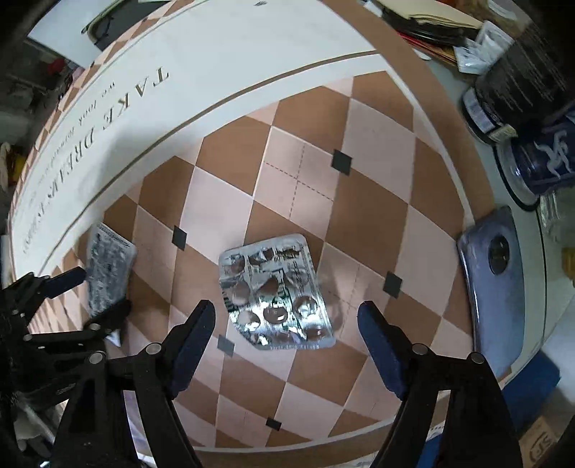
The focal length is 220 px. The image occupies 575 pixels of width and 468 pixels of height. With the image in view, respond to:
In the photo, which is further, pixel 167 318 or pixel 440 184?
pixel 167 318

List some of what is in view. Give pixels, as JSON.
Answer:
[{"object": "crumpled blister pack", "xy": [274, 292]}, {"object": "grey-blue phone", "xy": [492, 288]}]

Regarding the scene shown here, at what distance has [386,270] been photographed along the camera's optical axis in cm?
15.0

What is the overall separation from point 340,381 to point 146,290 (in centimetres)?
19.2

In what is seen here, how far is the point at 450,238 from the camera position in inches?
5.59

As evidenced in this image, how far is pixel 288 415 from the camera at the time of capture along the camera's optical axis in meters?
0.16

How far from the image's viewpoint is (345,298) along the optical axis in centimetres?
15.4

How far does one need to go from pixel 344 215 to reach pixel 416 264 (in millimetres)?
68

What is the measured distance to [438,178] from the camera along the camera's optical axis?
0.14 metres

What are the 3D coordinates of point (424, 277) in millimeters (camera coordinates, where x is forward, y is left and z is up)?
(146, -107, -25)

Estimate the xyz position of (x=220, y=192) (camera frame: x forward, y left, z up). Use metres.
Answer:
(0.162, 0.050, 0.040)

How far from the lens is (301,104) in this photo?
15.2 centimetres

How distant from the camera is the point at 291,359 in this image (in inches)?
6.33

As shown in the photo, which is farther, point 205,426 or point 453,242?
point 205,426

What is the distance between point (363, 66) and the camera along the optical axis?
0.14m

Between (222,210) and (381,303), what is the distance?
139 mm

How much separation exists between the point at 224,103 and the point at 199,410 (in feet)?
0.99
